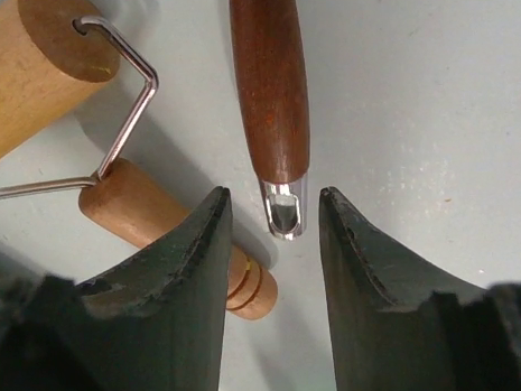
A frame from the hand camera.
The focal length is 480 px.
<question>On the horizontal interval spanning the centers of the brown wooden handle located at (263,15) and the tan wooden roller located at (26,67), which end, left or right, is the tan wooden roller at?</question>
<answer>left</answer>
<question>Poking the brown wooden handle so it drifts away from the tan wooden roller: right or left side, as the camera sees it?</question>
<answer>left</answer>
